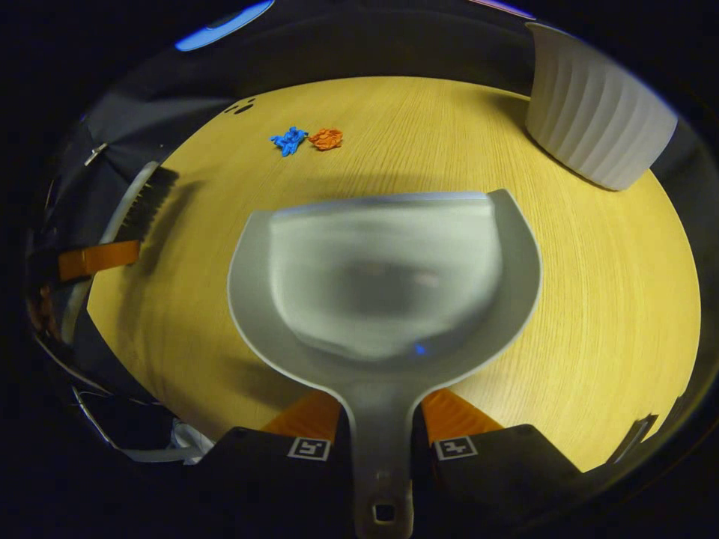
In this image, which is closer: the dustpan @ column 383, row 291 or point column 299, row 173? dustpan @ column 383, row 291
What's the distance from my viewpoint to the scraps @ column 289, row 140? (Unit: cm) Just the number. 23.8
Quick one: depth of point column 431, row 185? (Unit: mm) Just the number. 194
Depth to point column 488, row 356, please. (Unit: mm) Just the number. 99
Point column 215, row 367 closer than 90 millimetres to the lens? nope
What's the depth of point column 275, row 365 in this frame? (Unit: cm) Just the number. 11.6
